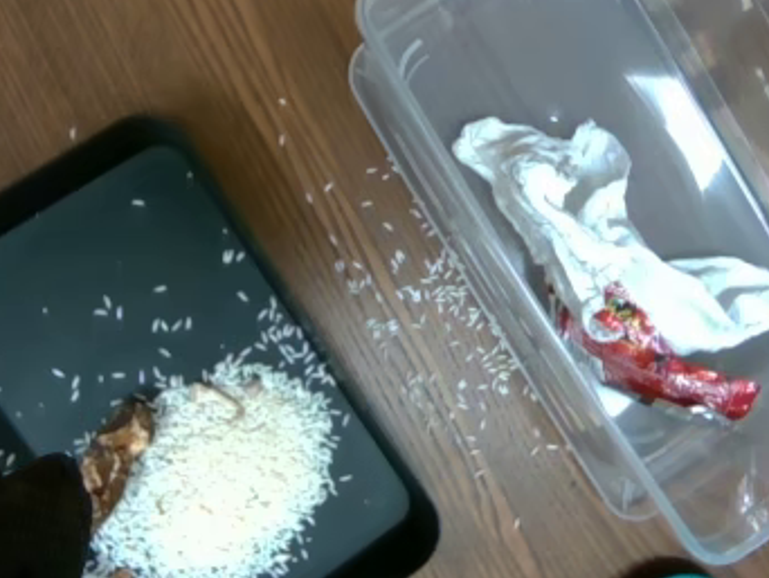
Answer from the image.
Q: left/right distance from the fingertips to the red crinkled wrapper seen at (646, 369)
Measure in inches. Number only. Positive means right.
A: 4.5
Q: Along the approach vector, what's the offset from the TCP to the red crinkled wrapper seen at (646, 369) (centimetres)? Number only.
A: 26.2
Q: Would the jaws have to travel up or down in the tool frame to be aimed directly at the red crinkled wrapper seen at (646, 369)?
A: down
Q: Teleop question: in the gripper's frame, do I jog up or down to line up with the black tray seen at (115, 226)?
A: down
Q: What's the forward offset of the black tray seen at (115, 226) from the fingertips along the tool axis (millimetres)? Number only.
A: 275
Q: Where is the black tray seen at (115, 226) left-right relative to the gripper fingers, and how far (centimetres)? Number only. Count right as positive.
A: -17.2
